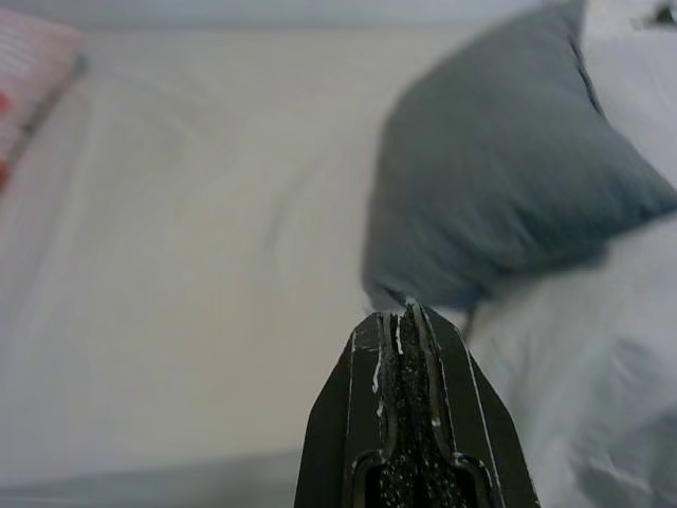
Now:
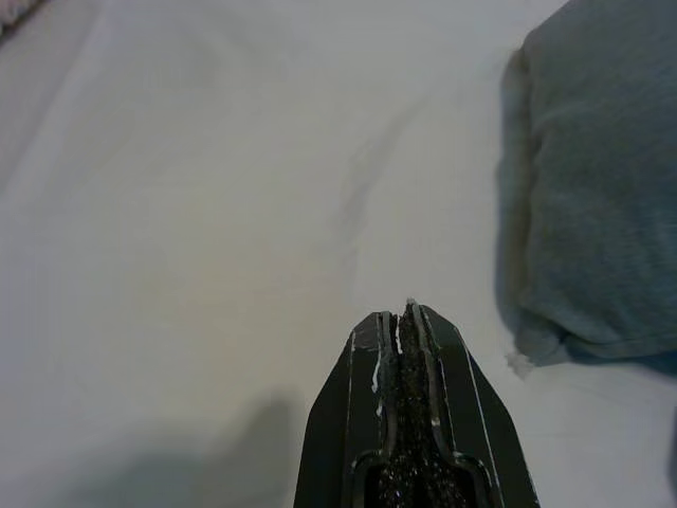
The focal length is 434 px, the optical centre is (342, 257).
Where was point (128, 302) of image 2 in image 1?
[141, 299]
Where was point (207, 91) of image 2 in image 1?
[174, 166]
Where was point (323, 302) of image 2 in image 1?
[249, 288]
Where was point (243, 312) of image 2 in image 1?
[205, 298]
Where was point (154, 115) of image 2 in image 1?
[142, 186]
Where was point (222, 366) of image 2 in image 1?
[196, 326]
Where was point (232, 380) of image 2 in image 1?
[201, 332]
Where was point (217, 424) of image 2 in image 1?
[195, 354]
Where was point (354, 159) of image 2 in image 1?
[269, 203]
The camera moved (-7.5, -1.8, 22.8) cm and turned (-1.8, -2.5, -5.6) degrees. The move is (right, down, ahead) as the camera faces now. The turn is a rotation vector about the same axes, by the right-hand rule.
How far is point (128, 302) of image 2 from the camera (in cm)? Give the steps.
Same point in image 1: (141, 299)
Lens distortion: small
Without the rotation = (141, 299) rotated by (1.8, 2.5, 5.6) degrees = (161, 266)
Parallax in y = 266 − 302 = -36 px
Pixels from centre = 266 − 257 = 9 px
Depth = (focal length × move down − pixels from centre × move ahead) / parallax = (434 × (-1.8) − 9 × 22.8) / (-36) = (-781.2 − 205.2) / (-36) = -986.4 / (-36) = 27.4 cm
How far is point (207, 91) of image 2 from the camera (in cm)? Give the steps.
Same point in image 1: (174, 166)
Lens distortion: small
Without the rotation = (174, 166) rotated by (1.8, 2.5, 5.6) degrees = (204, 138)
Parallax in y = 138 − 91 = 47 px
Pixels from centre = 138 − 257 = -119 px
Depth = (focal length × move down − pixels from centre × move ahead) / parallax = (434 × (-1.8) − (-119) × 22.8) / 47 = (-781.2 − (-2713.2)) / 47 = 1932 / 47 = 41.1 cm
